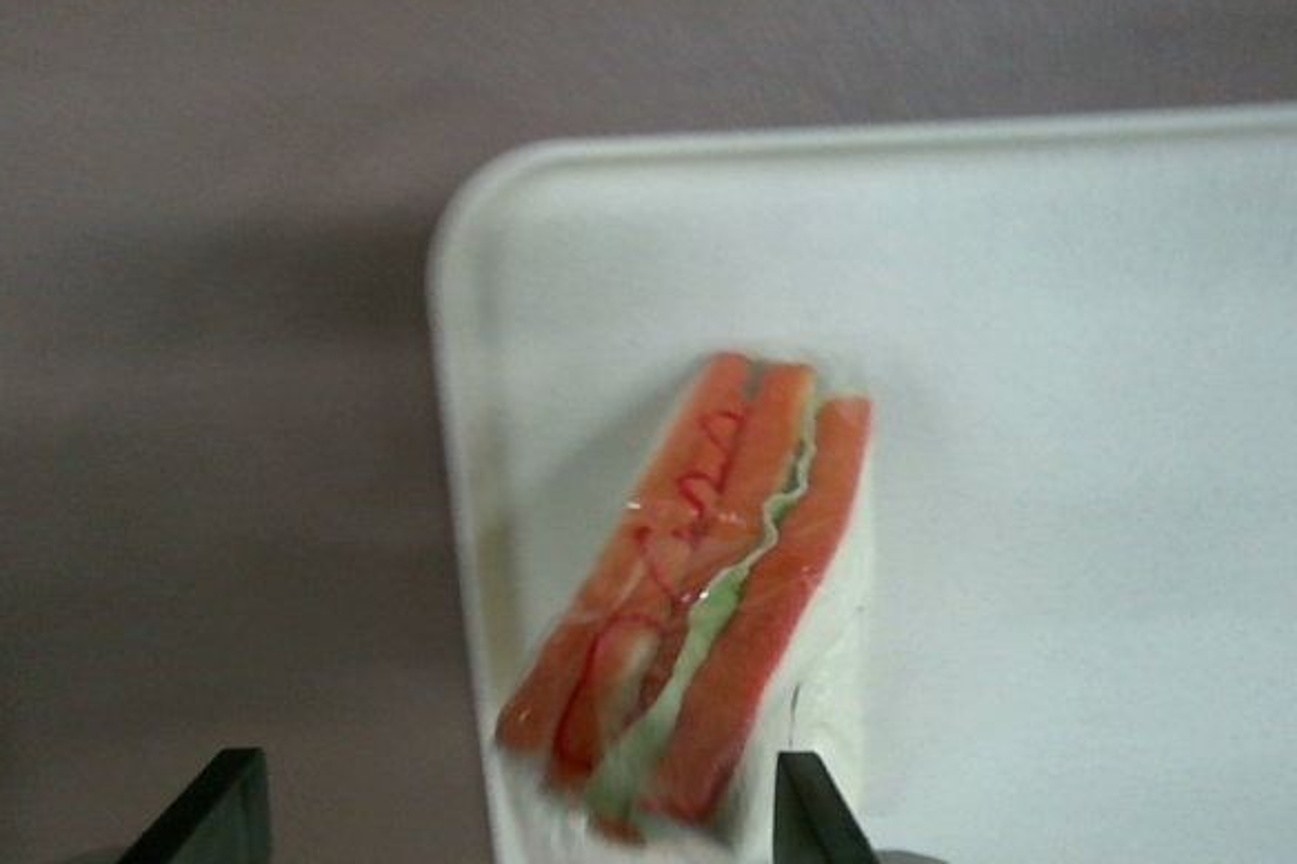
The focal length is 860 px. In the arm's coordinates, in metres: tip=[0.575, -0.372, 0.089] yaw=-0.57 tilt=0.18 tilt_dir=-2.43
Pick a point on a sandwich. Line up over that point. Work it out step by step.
Sandwich: pixel (709, 585)
Spot straight below the gripper: (528, 760)
Offset right in the image ~ 0.035 m
Offset up in the image ~ 0.029 m
Image right, in the arm's axes = (cos(yaw), sin(yaw)) = (cos(-0.57), sin(-0.57)) = (0.842, -0.540)
Image up, in the arm's axes = (-sin(yaw), cos(yaw)) = (0.540, 0.842)
Move = offset right * image right + offset up * image up = 0.035 * (0.842, -0.540) + 0.029 * (0.540, 0.842) = (0.045, 0.006) m
Target = tip + move = (0.575, -0.372) + (0.045, 0.006) = (0.620, -0.366) m
Distance to move = sqrt(0.045**2 + 0.006**2) = 0.045 m
Lined up already (within 0.02 m)? 0.045 >= 0.02, so no
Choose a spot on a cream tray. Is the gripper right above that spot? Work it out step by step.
Cream tray: pixel (1076, 385)
Spot straight below the gripper: (528, 760)
Offset right in the image ~ 0.133 m
Offset up in the image ~ 0.054 m
Image right, in the arm's axes = (cos(yaw), sin(yaw)) = (cos(-0.57), sin(-0.57)) = (0.842, -0.540)
Image up, in the arm's axes = (-sin(yaw), cos(yaw)) = (0.540, 0.842)
Move = offset right * image right + offset up * image up = 0.133 * (0.842, -0.540) + 0.054 * (0.540, 0.842) = (0.141, -0.026) m
Target = tip + move = (0.575, -0.372) + (0.141, -0.026) = (0.716, -0.398) m
Distance to move = sqrt(0.141**2 + (-0.026)**2) = 0.143 m
Lined up (within 0.02 m)? 0.143 >= 0.02, so no
